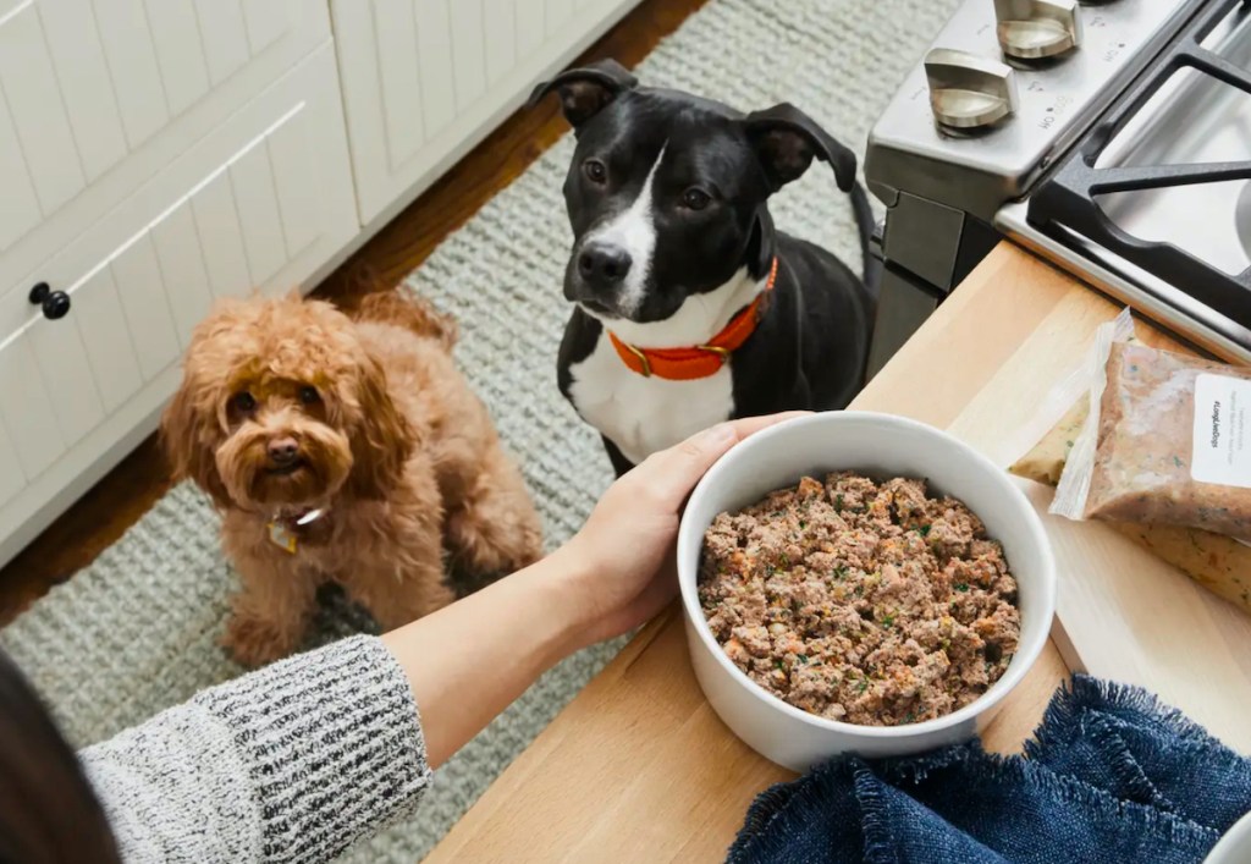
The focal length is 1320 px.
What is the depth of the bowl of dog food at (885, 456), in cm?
70.8
